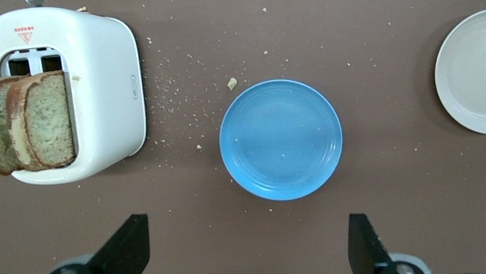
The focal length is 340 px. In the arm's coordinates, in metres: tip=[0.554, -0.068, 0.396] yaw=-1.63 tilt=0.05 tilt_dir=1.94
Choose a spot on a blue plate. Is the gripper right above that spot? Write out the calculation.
Blue plate: pixel (281, 133)
Where the gripper would land: (277, 103)
Offset right in the picture ≈ 0.005 m
Offset up in the picture ≈ -0.049 m
Picture right, in the arm's axes = (cos(yaw), sin(yaw)) = (cos(-1.63), sin(-1.63)) = (-0.059, -0.998)
Picture up, in the arm's axes = (-sin(yaw), cos(yaw)) = (0.998, -0.059)
Move = offset right × picture right + offset up × picture up = 0.005 × (-0.059, -0.998) + (-0.049) × (0.998, -0.059) = (-0.049, -0.002) m
Goal = tip + move = (0.554, -0.068) + (-0.049, -0.002) = (0.505, -0.070) m
Length of the move = √((-0.049)² + (-0.002)²) = 0.049 m
Lined up (within 0.02 m)? 0.049 ≥ 0.02, so no
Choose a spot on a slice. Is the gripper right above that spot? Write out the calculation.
Slice: pixel (39, 123)
Where the gripper would land: (277, 103)
Offset right in the picture ≈ -0.255 m
Offset up in the picture ≈ 0.012 m (measured in the arm's xy plane; from this camera angle, the point appears below the landing spot)
Picture right, in the arm's axes = (cos(yaw), sin(yaw)) = (cos(-1.63), sin(-1.63)) = (-0.059, -0.998)
Picture up, in the arm's axes = (-sin(yaw), cos(yaw)) = (0.998, -0.059)
Move = offset right × picture right + offset up × picture up = -0.255 × (-0.059, -0.998) + 0.012 × (0.998, -0.059) = (0.027, 0.254) m
Goal = tip + move = (0.554, -0.068) + (0.027, 0.254) = (0.581, 0.186) m
Length of the move = √(0.027² + 0.254²) = 0.255 m
Lined up (within 0.02 m)? 0.255 ≥ 0.02, so no
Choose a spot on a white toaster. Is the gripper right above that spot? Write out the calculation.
White toaster: pixel (32, 40)
Where the gripper would land: (277, 103)
Offset right in the picture ≈ -0.290 m
Offset up in the picture ≈ 0.104 m
Picture right, in the arm's axes = (cos(yaw), sin(yaw)) = (cos(-1.63), sin(-1.63)) = (-0.059, -0.998)
Picture up, in the arm's axes = (-sin(yaw), cos(yaw)) = (0.998, -0.059)
Move = offset right × picture right + offset up × picture up = -0.290 × (-0.059, -0.998) + 0.104 × (0.998, -0.059) = (0.121, 0.283) m
Goal = tip + move = (0.554, -0.068) + (0.121, 0.283) = (0.675, 0.215) m
Length of the move = √(0.121² + 0.283²) = 0.308 m
Lined up (within 0.02 m)? 0.308 ≥ 0.02, so no
